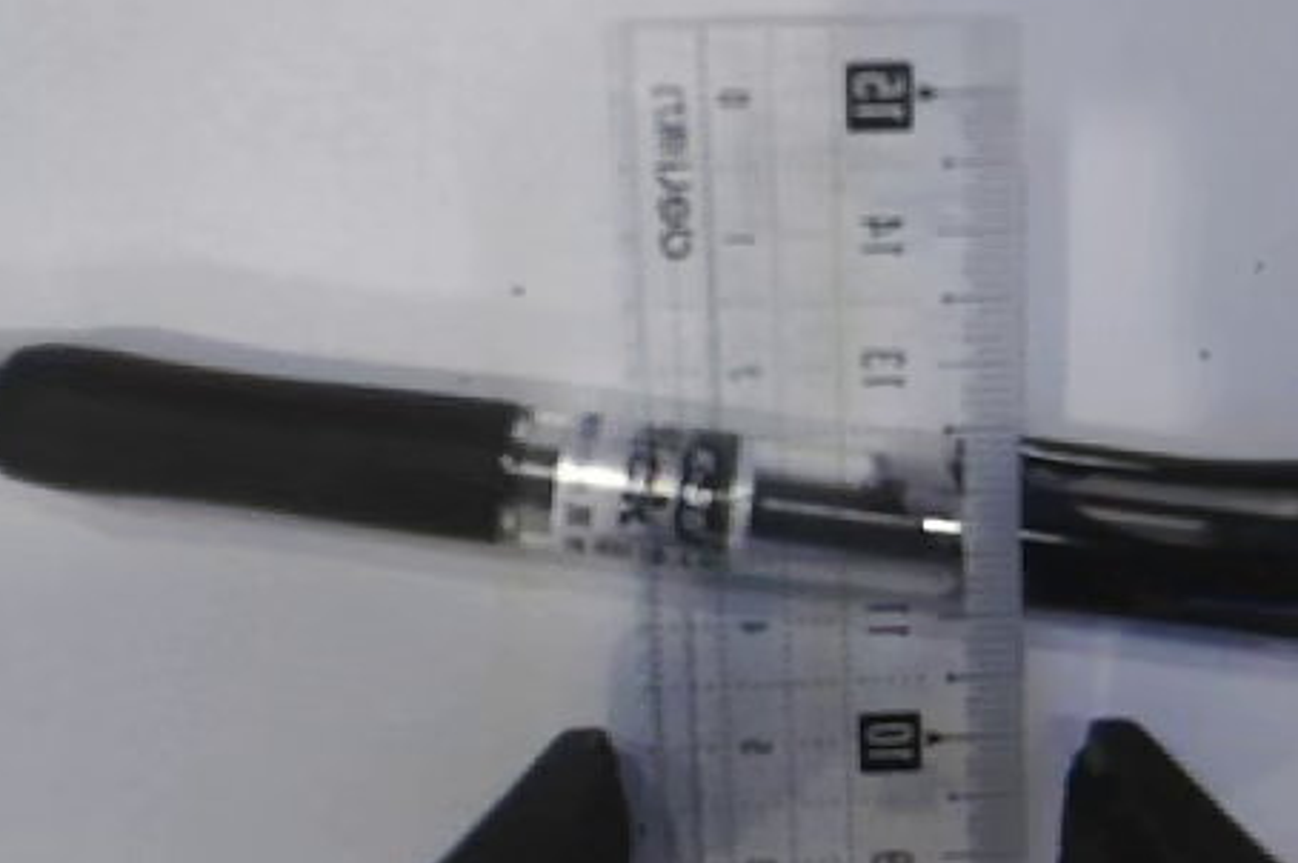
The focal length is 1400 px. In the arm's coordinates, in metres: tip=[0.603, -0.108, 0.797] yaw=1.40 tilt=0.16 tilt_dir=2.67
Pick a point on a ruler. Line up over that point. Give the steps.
Ruler: pixel (819, 227)
Where the gripper would land: (837, 766)
Gap right in the image ≈ -0.002 m
Gap up in the image ≈ 0.046 m
Image right, in the arm's axes = (cos(yaw), sin(yaw)) = (cos(1.40), sin(1.40)) = (0.170, 0.985)
Image up, in the arm's axes = (-sin(yaw), cos(yaw)) = (-0.985, 0.170)
Move = gap right × image right + gap up × image up = -0.002 × (0.170, 0.985) + 0.046 × (-0.985, 0.170) = (-0.046, 0.006) m
Goal = tip + move = (0.603, -0.108) + (-0.046, 0.006) = (0.557, -0.102) m
Distance to move = √((-0.046)² + 0.006²) = 0.046 m
Lined up before the move (within 0.02 m)? 0.046 ≥ 0.02, so no
